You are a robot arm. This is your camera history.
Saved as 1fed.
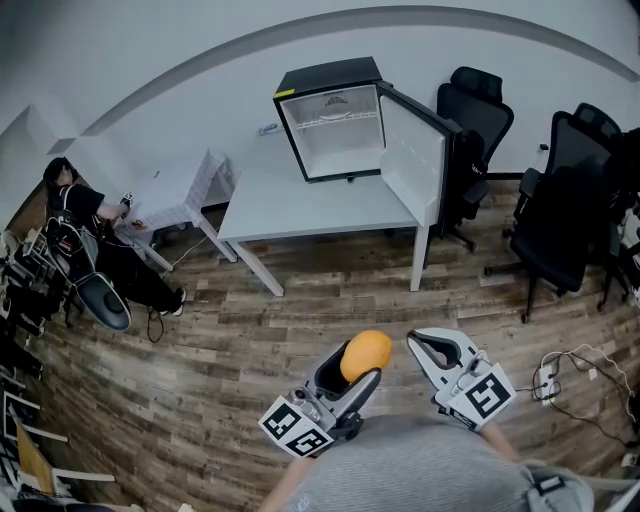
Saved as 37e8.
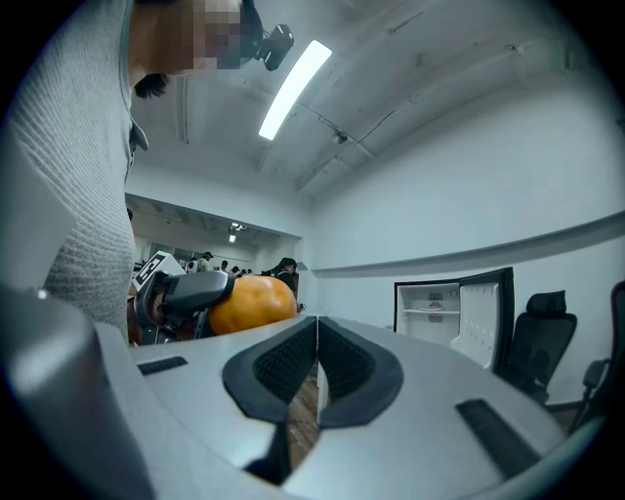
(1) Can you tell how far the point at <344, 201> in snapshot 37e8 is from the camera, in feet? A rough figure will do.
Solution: 8 ft
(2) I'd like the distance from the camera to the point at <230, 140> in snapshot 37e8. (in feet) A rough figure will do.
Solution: 7 ft
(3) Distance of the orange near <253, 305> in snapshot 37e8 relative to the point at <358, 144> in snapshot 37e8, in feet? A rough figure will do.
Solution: 7 ft
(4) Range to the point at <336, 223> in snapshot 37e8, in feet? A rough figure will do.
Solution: 8 ft
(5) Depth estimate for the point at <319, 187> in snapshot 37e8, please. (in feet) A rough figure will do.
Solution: 10 ft
